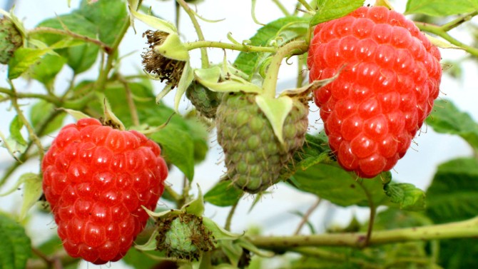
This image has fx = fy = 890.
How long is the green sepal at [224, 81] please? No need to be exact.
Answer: Roughly 1 centimetre.
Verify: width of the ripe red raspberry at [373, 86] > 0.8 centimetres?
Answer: Yes.
